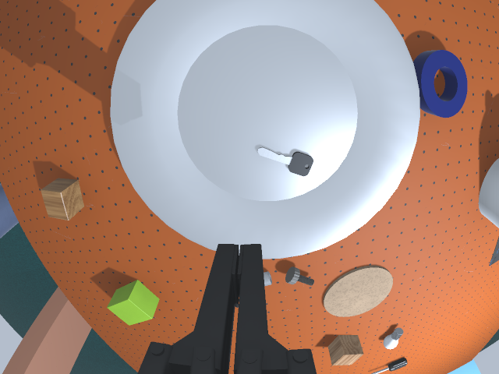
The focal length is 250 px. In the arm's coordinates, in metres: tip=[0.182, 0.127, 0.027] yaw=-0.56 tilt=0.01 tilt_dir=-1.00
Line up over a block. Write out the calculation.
Block: pixel (62, 199)
Spot straight below the gripper: (246, 182)
Gap right in the picture ≈ -0.182 m
Gap up in the picture ≈ -0.002 m
Picture right, in the arm's axes = (cos(yaw), sin(yaw)) = (cos(-0.56), sin(-0.56)) = (0.847, -0.531)
Picture up, in the arm's axes = (-sin(yaw), cos(yaw)) = (0.531, 0.847)
Move = gap right · picture right + gap up · picture up = -0.182 · (0.847, -0.531) + (-0.002) · (0.531, 0.847) = (-0.155, 0.095) m
Target = tip + move = (0.182, 0.127) + (-0.155, 0.095) = (0.027, 0.222) m
Length of the move = √((-0.155)² + 0.095²) = 0.182 m
Already lined up (within 0.02 m)? 0.182 ≥ 0.02, so no
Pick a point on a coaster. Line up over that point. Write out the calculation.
Coaster: pixel (358, 291)
Spot straight below the gripper: (246, 182)
Gap right in the picture ≈ 0.138 m
Gap up in the picture ≈ -0.154 m
Picture right, in the arm's axes = (cos(yaw), sin(yaw)) = (cos(-0.56), sin(-0.56)) = (0.847, -0.531)
Picture up, in the arm's axes = (-sin(yaw), cos(yaw)) = (0.531, 0.847)
Move = gap right · picture right + gap up · picture up = 0.138 · (0.847, -0.531) + (-0.154) · (0.531, 0.847) = (0.035, -0.204) m
Target = tip + move = (0.182, 0.127) + (0.035, -0.204) = (0.217, -0.077) m
Length of the move = √(0.035² + (-0.204)²) = 0.207 m
Already lined up (within 0.02 m)? 0.207 ≥ 0.02, so no
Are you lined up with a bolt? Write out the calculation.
Bolt: pixel (295, 276)
Spot straight below the gripper: (246, 182)
Gap right in the picture ≈ 0.049 m
Gap up in the picture ≈ -0.105 m
Picture right, in the arm's axes = (cos(yaw), sin(yaw)) = (cos(-0.56), sin(-0.56)) = (0.847, -0.531)
Picture up, in the arm's axes = (-sin(yaw), cos(yaw)) = (0.531, 0.847)
Move = gap right · picture right + gap up · picture up = 0.049 · (0.847, -0.531) + (-0.105) · (0.531, 0.847) = (-0.014, -0.115) m
Target = tip + move = (0.182, 0.127) + (-0.014, -0.115) = (0.168, 0.012) m
Length of the move = √((-0.014)² + (-0.115)²) = 0.116 m
Lined up (within 0.02 m)? 0.116 ≥ 0.02, so no
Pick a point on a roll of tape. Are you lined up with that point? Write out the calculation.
Roll of tape: pixel (451, 79)
Spot straight below the gripper: (246, 182)
Gap right in the picture ≈ 0.196 m
Gap up in the picture ≈ 0.106 m
Picture right, in the arm's axes = (cos(yaw), sin(yaw)) = (cos(-0.56), sin(-0.56)) = (0.847, -0.531)
Picture up, in the arm's axes = (-sin(yaw), cos(yaw)) = (0.531, 0.847)
Move = gap right · picture right + gap up · picture up = 0.196 · (0.847, -0.531) + 0.106 · (0.531, 0.847) = (0.222, -0.014) m
Target = tip + move = (0.182, 0.127) + (0.222, -0.014) = (0.404, 0.113) m
Length of the move = √(0.222² + (-0.014)²) = 0.222 m
Lined up (within 0.02 m)? 0.222 ≥ 0.02, so no
